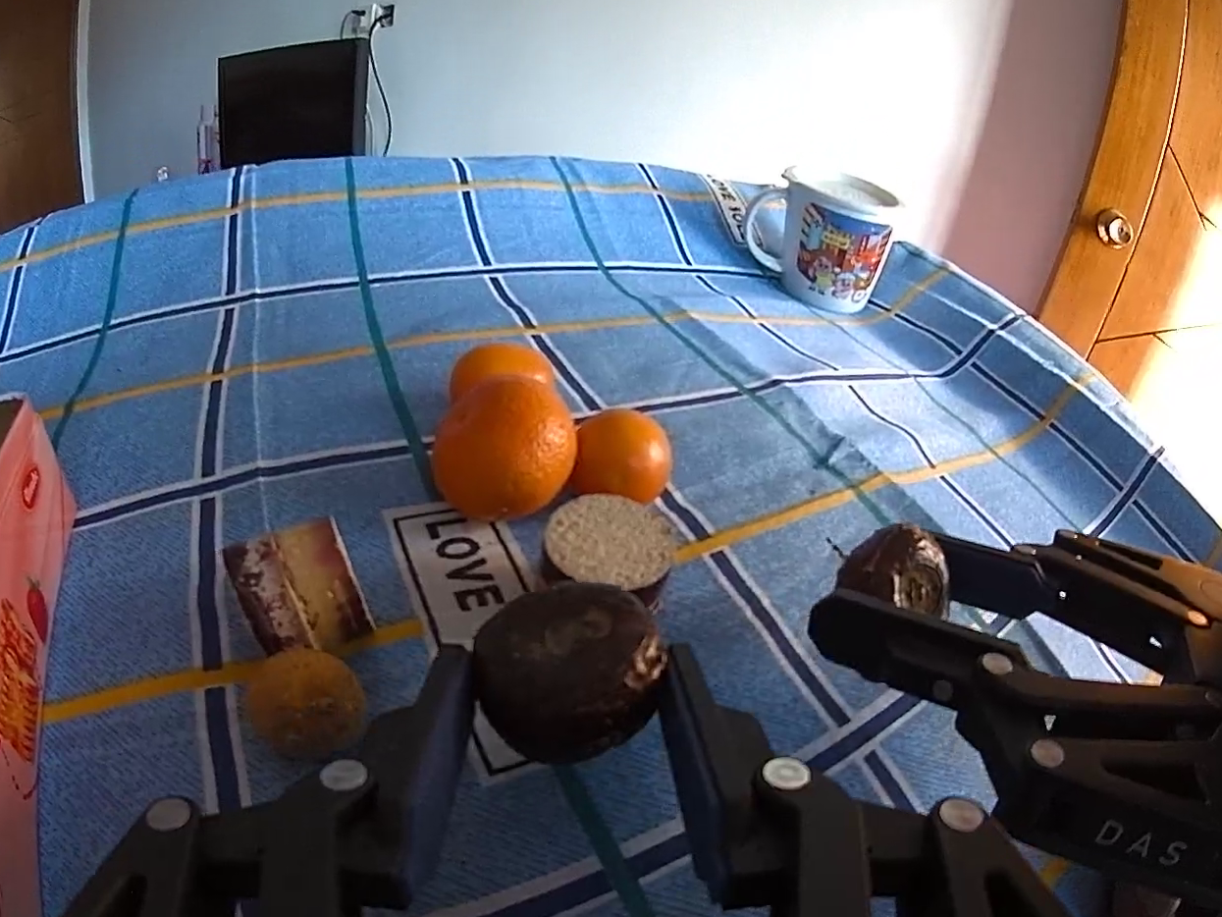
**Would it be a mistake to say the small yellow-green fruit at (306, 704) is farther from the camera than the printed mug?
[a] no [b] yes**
[b] yes

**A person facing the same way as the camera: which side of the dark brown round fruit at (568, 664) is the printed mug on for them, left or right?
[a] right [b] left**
[a] right

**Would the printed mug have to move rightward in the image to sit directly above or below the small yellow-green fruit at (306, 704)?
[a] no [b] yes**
[a] no

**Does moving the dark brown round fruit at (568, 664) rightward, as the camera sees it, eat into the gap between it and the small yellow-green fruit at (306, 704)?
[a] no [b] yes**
[a] no

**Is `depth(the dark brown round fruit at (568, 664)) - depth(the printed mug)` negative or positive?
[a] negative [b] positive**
[a] negative

